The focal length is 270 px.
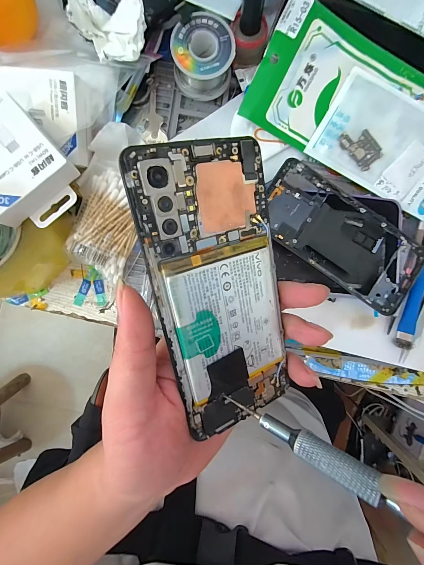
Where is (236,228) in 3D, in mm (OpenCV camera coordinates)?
(13, -28, 138)

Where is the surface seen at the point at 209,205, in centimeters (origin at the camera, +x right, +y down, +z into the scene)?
(-0.1, -3.7, 12.8)

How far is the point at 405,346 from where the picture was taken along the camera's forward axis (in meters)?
0.254

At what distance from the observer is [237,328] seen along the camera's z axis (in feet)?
0.483

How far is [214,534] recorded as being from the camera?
24.4cm

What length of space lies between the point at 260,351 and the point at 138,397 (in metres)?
0.073

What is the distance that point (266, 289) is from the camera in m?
0.152

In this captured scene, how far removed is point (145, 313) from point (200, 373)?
0.044 meters

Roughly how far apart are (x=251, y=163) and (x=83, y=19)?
22.0 cm

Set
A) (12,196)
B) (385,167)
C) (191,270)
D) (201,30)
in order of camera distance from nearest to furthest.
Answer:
(191,270) < (12,196) < (201,30) < (385,167)

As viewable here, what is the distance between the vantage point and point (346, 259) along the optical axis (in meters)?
0.253

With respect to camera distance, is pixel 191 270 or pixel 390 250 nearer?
pixel 191 270

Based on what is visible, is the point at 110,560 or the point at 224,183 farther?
the point at 110,560

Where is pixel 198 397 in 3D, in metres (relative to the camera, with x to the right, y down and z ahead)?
(-0.007, 0.062, 0.144)

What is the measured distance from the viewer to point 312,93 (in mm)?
247

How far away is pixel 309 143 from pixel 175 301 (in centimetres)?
22.7

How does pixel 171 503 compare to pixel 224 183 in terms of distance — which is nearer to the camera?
pixel 224 183

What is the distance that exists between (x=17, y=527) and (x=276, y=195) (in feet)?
1.026

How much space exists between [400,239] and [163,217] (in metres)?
0.241

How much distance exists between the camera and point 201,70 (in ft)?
0.746

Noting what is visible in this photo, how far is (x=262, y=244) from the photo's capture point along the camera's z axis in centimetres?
14.6

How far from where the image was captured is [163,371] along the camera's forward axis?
0.145 m

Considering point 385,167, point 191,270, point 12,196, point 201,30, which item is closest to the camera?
point 191,270
